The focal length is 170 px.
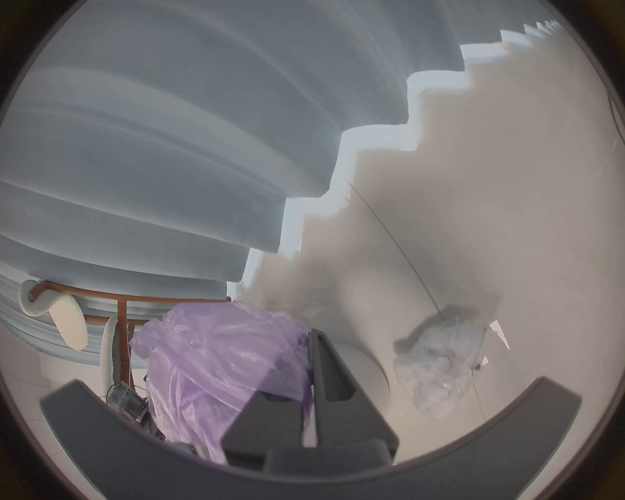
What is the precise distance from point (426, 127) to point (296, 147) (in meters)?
0.24

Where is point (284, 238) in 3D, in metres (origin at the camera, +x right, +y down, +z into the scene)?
(-0.070, -0.029, 0.432)

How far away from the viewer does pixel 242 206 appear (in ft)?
1.05

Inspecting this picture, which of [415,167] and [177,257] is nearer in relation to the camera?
[415,167]

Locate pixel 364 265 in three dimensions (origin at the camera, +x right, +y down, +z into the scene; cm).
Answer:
(9.0, 2.7, 28.0)

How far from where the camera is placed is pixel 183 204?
9.33 inches

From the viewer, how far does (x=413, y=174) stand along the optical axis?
243mm

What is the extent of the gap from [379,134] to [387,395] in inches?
18.78

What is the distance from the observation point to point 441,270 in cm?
19.7

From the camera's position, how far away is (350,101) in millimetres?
229

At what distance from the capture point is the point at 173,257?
0.35m

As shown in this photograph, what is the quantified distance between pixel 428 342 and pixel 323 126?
0.38 m

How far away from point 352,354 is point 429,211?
0.26 meters

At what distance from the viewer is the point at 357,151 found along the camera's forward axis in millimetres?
328

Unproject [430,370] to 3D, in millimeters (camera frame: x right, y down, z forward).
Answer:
(134, 136, 140)

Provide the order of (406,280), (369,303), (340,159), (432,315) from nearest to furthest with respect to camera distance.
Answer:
1. (432,315)
2. (406,280)
3. (369,303)
4. (340,159)

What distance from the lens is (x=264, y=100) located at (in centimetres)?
18.4

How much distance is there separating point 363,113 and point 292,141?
146 millimetres

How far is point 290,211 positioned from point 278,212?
1.49 inches

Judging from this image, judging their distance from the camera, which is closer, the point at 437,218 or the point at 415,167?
the point at 437,218

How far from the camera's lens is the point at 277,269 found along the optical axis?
17.01 inches

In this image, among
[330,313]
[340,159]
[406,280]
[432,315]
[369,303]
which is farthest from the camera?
[340,159]
